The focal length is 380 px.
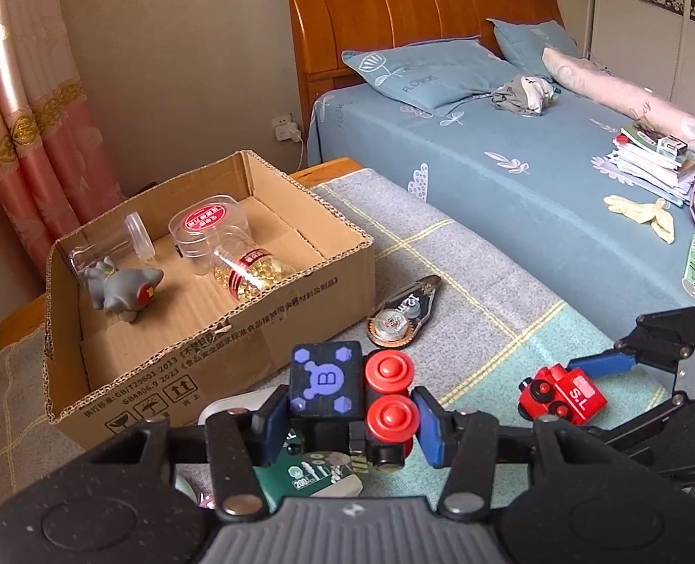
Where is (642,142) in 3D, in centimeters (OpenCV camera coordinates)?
(72.8, -36.4, 67.6)

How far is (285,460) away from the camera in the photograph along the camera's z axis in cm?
17.9

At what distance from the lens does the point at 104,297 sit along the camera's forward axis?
0.279 m

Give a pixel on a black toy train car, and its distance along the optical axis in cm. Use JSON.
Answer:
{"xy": [327, 390], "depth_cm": 13.5}

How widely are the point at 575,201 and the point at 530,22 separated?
1.568 meters

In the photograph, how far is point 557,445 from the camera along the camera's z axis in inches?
2.81

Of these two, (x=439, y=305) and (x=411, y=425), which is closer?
(x=411, y=425)

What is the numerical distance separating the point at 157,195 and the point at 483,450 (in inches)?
16.18

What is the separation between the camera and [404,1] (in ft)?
3.745

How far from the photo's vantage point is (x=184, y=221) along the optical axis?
0.349 m

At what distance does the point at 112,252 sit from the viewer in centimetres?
36.2

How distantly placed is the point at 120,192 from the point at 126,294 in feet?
2.650

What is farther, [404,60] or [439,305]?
[404,60]

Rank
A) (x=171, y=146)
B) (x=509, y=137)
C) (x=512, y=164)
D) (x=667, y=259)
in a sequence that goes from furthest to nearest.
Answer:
(x=171, y=146)
(x=509, y=137)
(x=512, y=164)
(x=667, y=259)

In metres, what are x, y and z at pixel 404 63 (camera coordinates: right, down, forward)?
(0.189, -0.745, 1.115)

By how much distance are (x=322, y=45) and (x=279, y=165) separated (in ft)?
1.772

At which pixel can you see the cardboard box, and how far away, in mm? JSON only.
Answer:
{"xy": [236, 329], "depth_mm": 226}

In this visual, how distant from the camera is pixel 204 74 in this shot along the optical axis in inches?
42.97

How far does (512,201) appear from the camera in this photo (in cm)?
68.7
